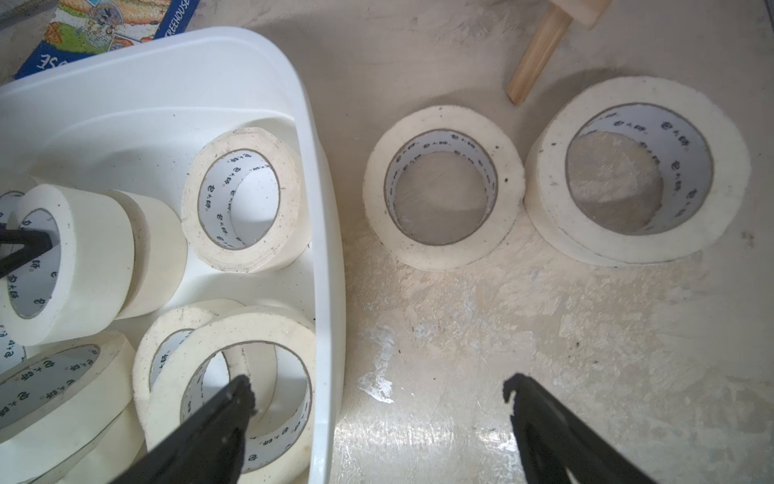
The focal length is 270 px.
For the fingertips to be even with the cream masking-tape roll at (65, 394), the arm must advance 0.068 meters.
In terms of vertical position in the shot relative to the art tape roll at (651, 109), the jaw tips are further down.
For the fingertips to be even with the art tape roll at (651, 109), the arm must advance 0.133 meters.
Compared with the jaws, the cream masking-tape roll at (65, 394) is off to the left.
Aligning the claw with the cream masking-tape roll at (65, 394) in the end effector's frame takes 0.237 meters left and 0.098 meters down.
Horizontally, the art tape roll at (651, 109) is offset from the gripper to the right.
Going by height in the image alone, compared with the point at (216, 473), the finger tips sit higher.
